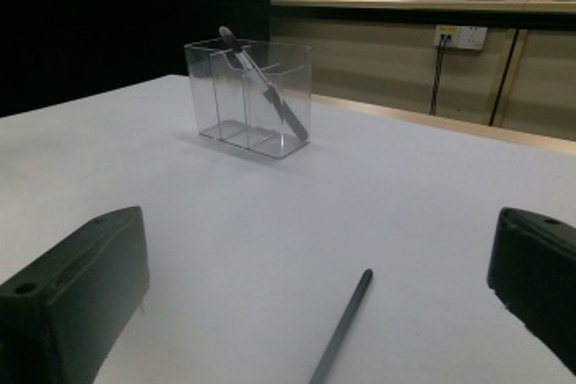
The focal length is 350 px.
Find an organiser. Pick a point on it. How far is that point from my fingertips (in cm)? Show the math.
Where the fingertips would meet: at (313, 215), depth ≈ 11.2 cm
Organiser: at (248, 96), depth ≈ 34.3 cm
Forward = object depth - fingertip depth = 34.3 - 11.2 = 23.1 cm
Right of the fingertips ≈ -4.5 cm
Down from the fingertips ≈ -10.1 cm
Total distance = √(forward² + right² + down²) = √(23.1² + (-4.5)² + (-10.1)²) = 25.6 cm
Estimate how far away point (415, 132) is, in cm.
41.3
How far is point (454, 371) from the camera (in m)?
0.164
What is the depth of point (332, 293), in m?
0.207
